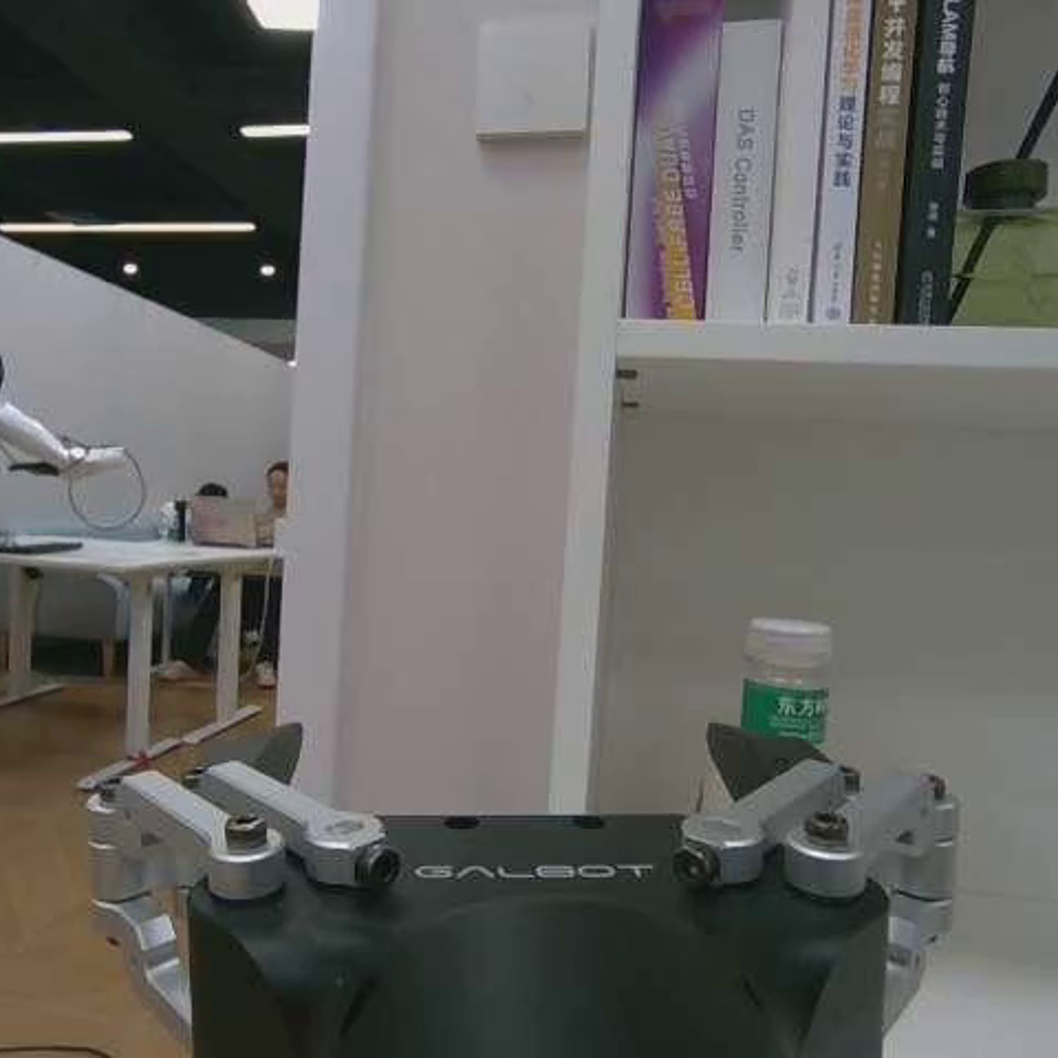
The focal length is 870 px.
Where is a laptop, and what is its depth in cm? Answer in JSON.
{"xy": [221, 523], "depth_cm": 425.3}
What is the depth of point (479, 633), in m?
0.690
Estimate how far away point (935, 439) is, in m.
0.603
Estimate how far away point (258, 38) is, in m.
5.366
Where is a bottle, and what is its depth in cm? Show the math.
Location: (790, 651)
Opposite edges: (747, 677), (828, 683)
Apparent size = √((828 − 747)² + (683 − 677)²) = 81 px
Real size ≈ 3.8 cm
Depth = focal length × real size / apparent size = 870 × 3.8 / 81 = 40.8 cm
